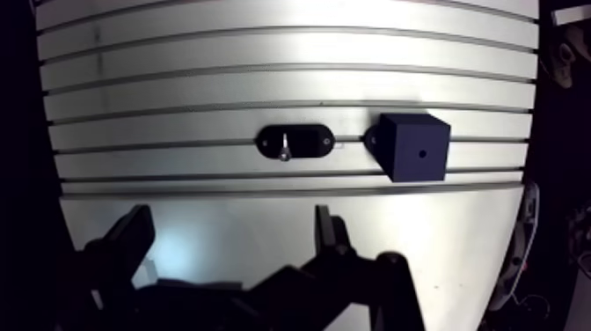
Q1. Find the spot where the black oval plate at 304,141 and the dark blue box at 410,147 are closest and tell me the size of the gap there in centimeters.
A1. 6 cm

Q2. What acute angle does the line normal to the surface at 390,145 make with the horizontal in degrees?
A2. 9°

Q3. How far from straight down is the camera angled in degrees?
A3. 18°

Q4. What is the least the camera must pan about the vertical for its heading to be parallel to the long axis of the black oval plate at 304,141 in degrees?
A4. 86°

